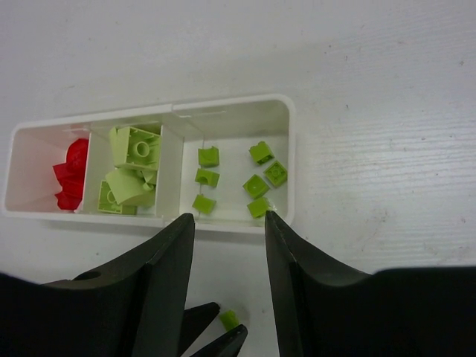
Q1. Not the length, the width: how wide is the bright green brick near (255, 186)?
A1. 0.017 metres

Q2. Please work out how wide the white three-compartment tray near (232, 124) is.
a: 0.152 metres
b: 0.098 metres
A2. b

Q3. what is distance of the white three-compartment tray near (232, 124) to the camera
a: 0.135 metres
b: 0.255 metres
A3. b

